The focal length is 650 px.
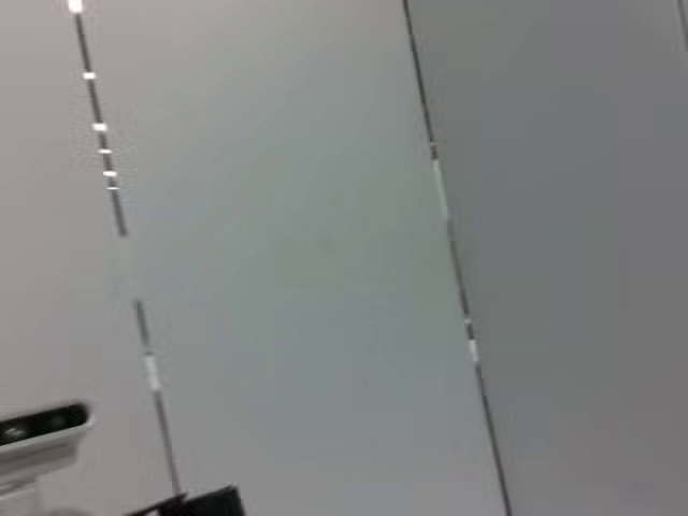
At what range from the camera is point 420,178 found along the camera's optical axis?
0.775 m

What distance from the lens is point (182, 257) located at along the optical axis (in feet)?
2.228

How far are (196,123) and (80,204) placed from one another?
14.2 centimetres

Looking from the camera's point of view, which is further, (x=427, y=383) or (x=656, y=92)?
(x=427, y=383)

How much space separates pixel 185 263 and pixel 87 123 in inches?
6.62

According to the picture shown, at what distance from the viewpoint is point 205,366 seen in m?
0.688

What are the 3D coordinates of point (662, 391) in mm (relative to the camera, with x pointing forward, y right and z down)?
(617, 292, 124)

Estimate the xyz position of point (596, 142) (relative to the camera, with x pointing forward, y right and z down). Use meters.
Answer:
(0.622, 0.232, -0.111)

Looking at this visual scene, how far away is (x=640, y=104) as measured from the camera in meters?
0.581

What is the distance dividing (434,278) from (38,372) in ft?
1.432

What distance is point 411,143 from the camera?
0.769 meters

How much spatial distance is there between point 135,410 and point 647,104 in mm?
565

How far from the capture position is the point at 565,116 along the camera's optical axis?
64.2 cm

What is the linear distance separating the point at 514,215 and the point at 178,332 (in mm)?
380

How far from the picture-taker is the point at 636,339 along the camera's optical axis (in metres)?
0.627

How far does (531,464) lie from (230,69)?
559mm

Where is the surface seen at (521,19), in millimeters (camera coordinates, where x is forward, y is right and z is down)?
(663, 172, -242)

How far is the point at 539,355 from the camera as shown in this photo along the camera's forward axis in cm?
72.4

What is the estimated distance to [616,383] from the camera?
655mm

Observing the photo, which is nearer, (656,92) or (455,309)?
(656,92)
